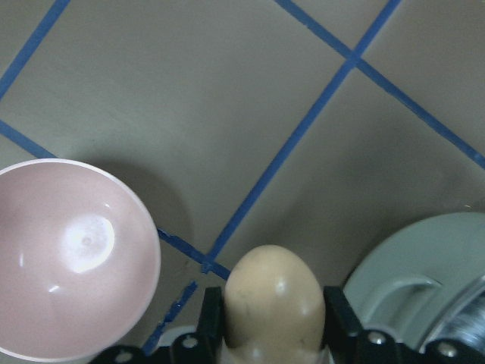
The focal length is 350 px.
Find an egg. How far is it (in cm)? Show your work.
Location: (273, 295)
Edges: (224, 304), (323, 304)
Span in the image = 323 - 224 = 99 px
True span ≈ 3.8 cm
Depth = focal length · true span / span in the image = 350 · 3.8 / 99 = 13.4 cm
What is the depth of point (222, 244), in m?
0.338
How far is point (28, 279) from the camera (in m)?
0.307
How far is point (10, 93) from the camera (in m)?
0.309
